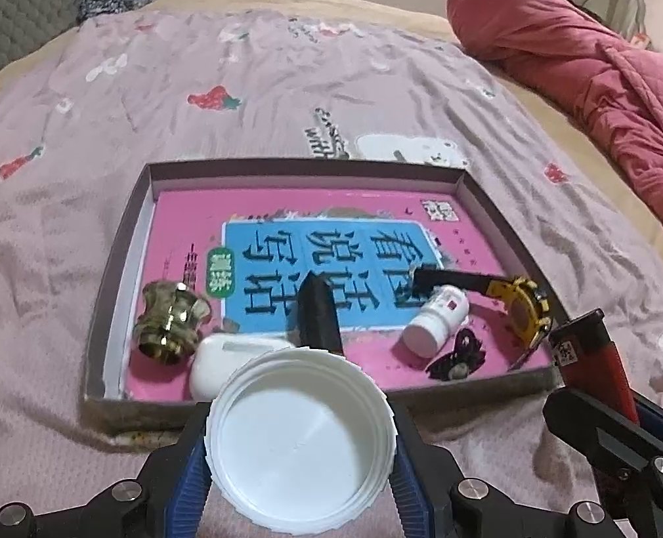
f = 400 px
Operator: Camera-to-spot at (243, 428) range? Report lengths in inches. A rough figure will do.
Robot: 4
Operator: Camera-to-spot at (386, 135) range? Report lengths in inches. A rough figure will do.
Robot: 20
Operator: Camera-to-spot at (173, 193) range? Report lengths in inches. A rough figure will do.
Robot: 13
